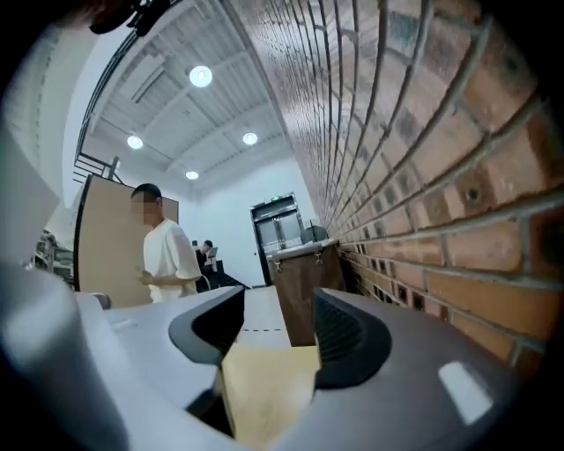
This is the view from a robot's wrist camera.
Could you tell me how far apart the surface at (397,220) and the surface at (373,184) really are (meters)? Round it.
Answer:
Straight line: 0.11 m.
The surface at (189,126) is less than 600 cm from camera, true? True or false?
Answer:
true
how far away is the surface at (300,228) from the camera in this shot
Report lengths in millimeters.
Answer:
4322 mm, roughly.
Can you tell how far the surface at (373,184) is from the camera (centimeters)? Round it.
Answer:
Somewhere near 30 cm.
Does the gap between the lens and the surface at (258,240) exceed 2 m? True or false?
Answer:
true
